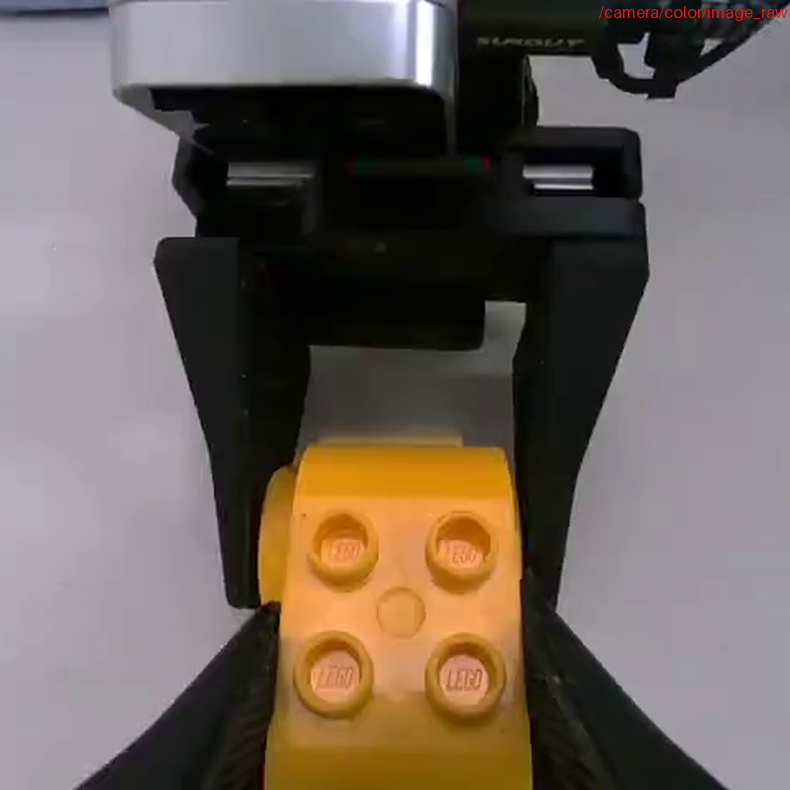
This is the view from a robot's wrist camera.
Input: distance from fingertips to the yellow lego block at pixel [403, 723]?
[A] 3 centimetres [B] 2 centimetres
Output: [B] 2 centimetres
